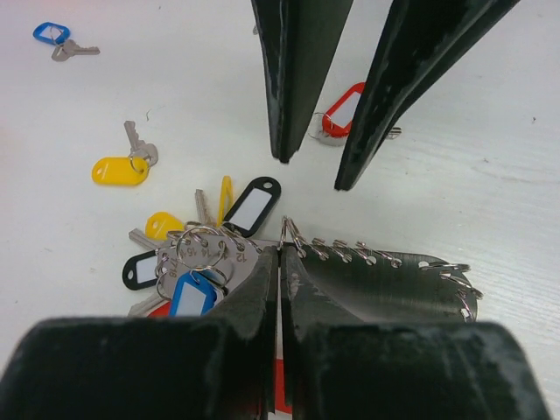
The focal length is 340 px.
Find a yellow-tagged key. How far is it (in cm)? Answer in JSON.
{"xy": [111, 171], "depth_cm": 24.9}
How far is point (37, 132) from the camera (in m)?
0.288
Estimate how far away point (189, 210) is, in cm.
22.8
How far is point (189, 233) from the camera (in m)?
0.166
